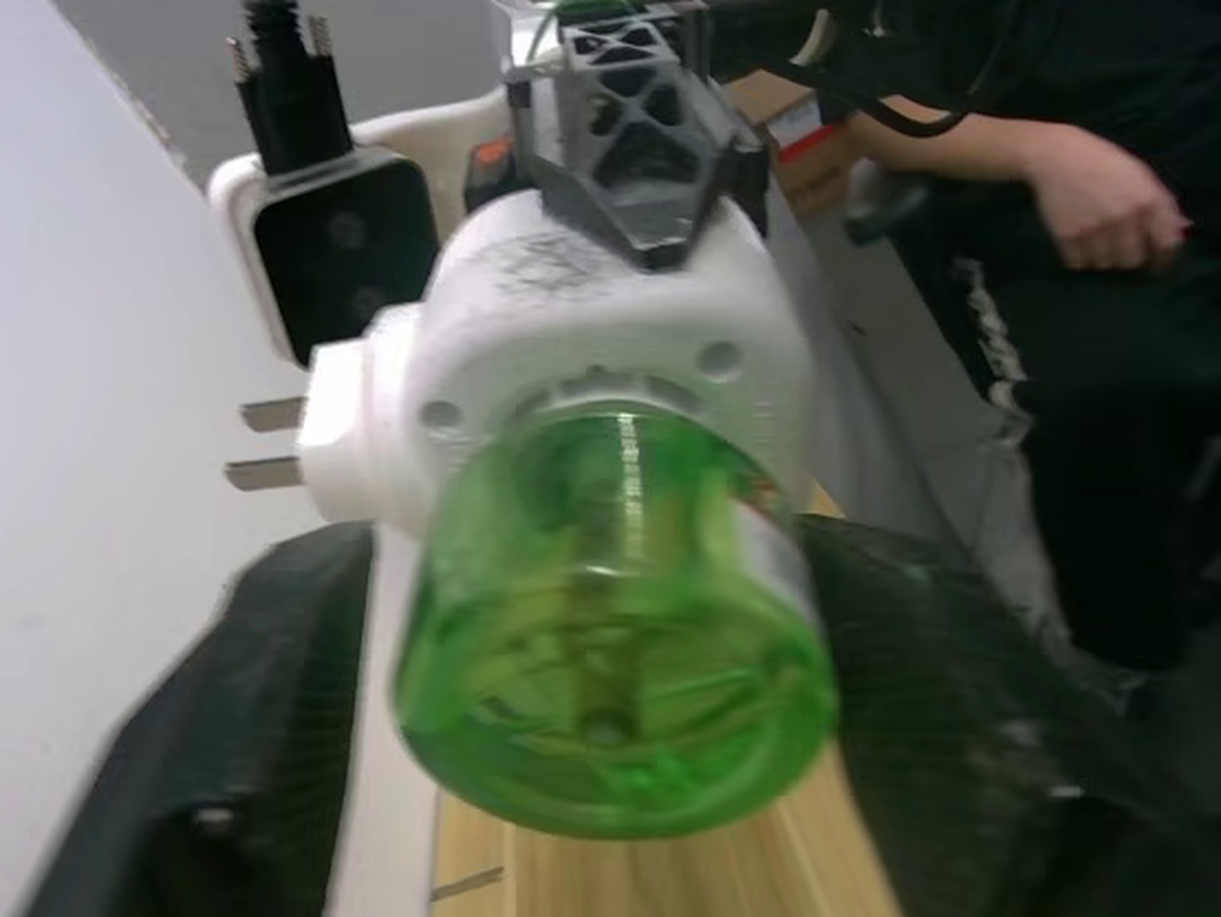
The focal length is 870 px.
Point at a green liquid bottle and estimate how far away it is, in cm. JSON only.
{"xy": [616, 675], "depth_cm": 7.8}
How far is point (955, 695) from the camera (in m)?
0.065
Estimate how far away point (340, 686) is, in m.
0.075
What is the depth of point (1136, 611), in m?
0.881
